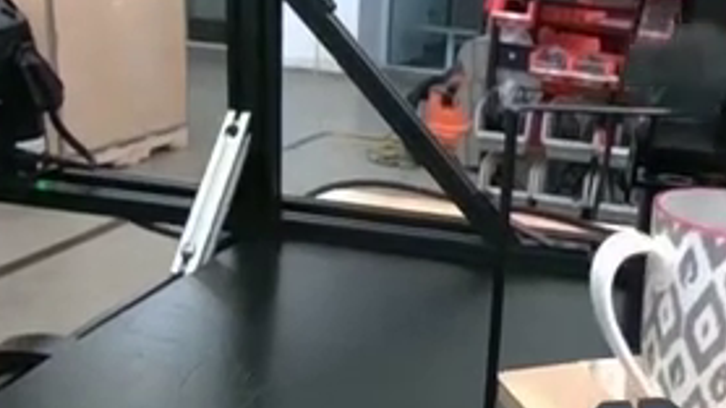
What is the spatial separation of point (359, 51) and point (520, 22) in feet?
5.457

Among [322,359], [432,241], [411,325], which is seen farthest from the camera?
[432,241]

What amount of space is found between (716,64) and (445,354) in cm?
29.8

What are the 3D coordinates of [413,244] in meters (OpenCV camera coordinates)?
(0.046, 0.035, 0.739)

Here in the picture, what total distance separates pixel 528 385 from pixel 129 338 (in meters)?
0.271

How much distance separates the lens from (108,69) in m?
3.879

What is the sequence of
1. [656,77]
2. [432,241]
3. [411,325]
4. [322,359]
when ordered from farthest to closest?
[432,241] > [411,325] > [322,359] > [656,77]

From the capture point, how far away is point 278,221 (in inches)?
30.63

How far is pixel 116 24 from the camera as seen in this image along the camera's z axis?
153.05 inches

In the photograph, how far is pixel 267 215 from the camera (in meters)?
0.778

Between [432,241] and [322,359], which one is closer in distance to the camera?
[322,359]

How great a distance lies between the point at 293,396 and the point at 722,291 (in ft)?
0.889

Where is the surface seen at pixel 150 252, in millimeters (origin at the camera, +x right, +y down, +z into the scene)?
(-750, 187, 3321)

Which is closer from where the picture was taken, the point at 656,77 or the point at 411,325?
the point at 656,77

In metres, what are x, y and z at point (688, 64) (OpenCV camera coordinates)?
(0.122, -0.053, 0.307)

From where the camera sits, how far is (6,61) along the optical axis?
0.812 metres

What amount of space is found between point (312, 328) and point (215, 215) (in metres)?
0.167

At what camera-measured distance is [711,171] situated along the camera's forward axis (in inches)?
25.26

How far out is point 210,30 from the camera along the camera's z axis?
4.222 meters

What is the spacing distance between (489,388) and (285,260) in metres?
0.322

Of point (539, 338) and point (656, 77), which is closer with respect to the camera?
point (656, 77)

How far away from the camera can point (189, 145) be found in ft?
13.586

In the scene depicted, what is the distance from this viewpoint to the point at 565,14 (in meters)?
2.237
